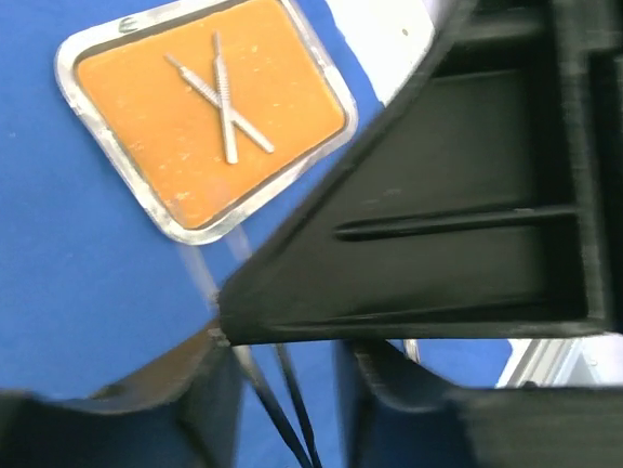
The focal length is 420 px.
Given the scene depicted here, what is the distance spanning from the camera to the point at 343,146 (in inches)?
18.28

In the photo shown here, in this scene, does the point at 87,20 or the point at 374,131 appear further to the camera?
the point at 87,20

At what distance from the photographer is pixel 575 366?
69.8 centimetres

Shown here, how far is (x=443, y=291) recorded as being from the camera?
92 millimetres

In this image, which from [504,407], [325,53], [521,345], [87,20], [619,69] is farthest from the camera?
[521,345]

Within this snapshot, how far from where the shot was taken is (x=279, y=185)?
0.403 metres

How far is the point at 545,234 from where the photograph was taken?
86mm

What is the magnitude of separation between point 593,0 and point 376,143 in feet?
0.153

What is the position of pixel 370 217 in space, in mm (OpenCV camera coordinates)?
(13, -4, 93)

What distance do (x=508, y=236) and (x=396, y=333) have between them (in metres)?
0.032

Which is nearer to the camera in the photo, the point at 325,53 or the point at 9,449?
the point at 9,449

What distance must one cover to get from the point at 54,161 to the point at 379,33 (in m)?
0.417

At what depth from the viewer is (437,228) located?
9.0cm

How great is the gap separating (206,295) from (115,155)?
131 mm

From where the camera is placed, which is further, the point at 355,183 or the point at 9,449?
the point at 355,183

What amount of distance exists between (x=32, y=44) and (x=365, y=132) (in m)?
0.324

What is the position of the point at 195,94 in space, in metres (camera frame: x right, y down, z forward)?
(-0.103, -0.123, 0.371)

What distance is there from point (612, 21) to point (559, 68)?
1.2 centimetres

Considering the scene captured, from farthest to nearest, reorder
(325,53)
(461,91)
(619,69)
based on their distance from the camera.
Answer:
(325,53) → (461,91) → (619,69)

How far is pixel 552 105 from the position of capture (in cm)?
8.0

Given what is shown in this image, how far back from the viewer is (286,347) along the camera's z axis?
38.6 centimetres

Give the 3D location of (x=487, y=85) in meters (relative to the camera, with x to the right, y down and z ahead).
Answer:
(0.038, -0.032, 0.089)

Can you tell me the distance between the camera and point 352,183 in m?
0.094
